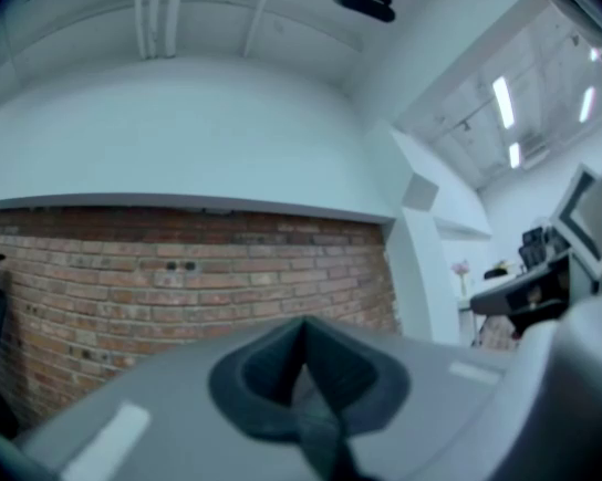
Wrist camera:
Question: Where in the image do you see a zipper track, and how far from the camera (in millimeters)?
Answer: zipper track not visible

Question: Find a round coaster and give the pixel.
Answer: not in frame

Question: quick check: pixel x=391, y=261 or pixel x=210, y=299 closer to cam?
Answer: pixel x=210, y=299

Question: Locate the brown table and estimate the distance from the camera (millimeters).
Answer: not in the image

